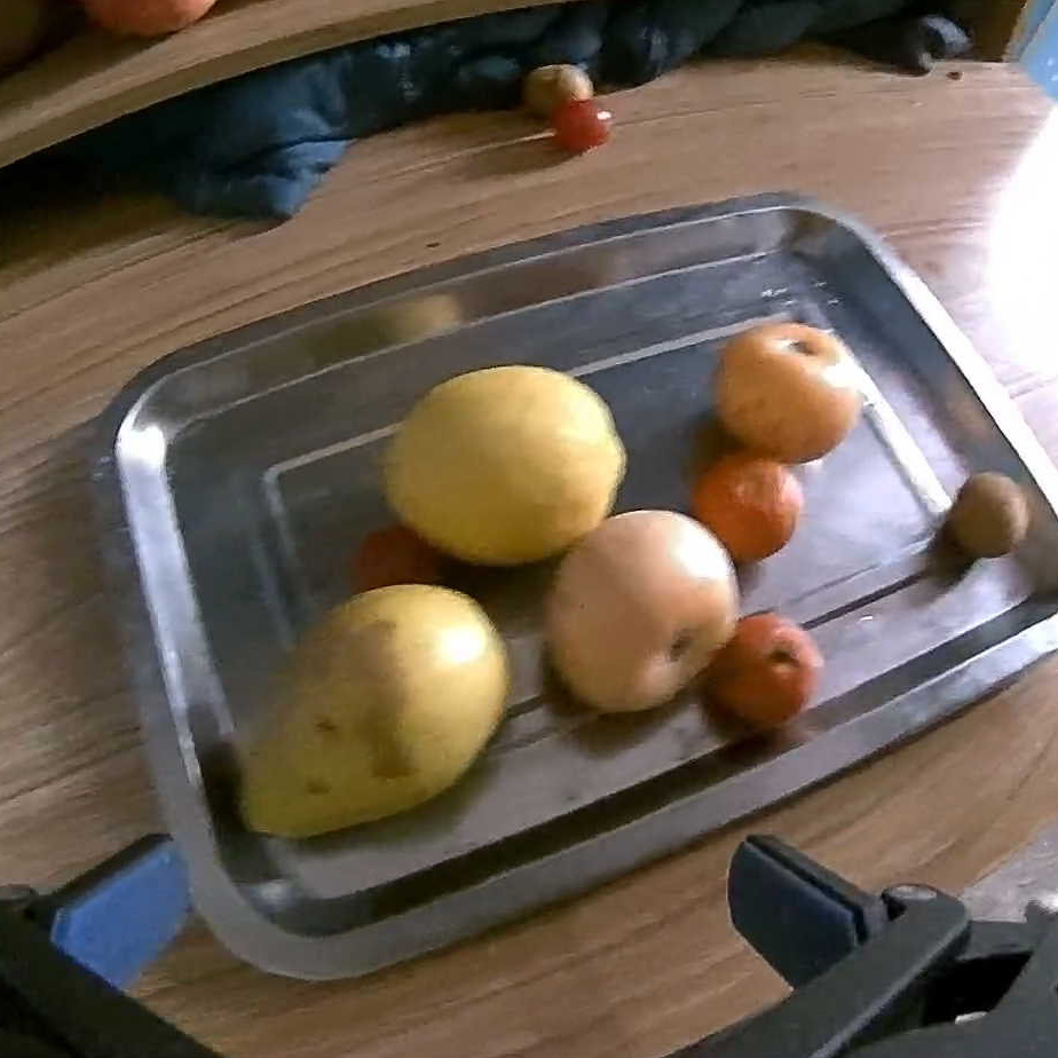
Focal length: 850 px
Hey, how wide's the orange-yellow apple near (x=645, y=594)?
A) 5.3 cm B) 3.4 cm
A
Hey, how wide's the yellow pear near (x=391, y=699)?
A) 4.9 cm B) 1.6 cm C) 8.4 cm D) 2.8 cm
A
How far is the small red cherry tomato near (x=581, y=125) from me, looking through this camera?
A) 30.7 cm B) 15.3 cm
A
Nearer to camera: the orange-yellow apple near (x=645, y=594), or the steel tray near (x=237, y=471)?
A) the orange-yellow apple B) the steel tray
A
